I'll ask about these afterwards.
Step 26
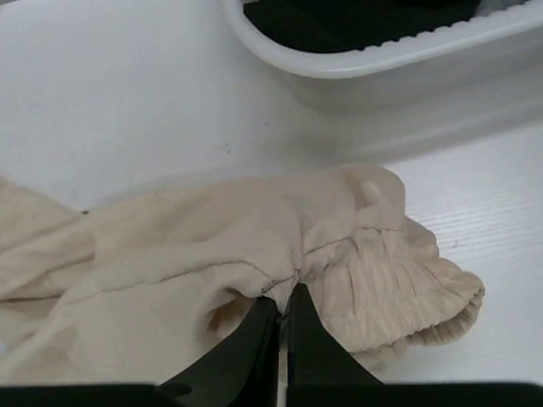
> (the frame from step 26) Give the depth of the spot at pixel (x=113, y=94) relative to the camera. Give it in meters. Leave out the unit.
0.534
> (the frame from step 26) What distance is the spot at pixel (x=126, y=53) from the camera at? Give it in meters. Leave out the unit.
0.543
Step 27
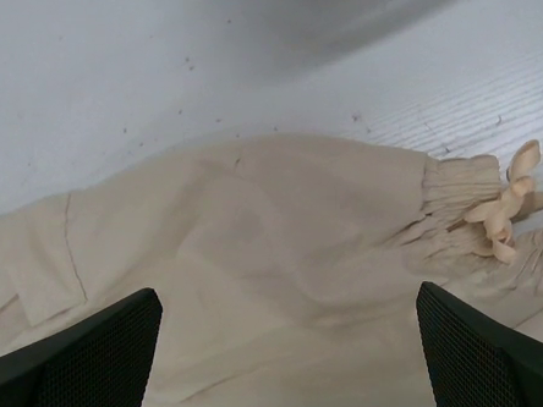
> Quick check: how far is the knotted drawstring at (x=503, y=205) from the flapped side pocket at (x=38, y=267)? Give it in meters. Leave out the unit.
0.341
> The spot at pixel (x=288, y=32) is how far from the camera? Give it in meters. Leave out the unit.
0.365
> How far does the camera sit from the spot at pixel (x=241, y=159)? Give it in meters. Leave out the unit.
0.310
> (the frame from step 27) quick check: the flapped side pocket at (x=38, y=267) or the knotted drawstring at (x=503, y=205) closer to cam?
knotted drawstring
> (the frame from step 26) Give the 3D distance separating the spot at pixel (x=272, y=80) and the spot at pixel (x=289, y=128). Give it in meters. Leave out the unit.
0.057
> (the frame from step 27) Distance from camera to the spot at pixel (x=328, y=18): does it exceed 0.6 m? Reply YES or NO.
NO
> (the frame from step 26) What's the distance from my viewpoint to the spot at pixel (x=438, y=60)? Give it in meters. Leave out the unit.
0.352
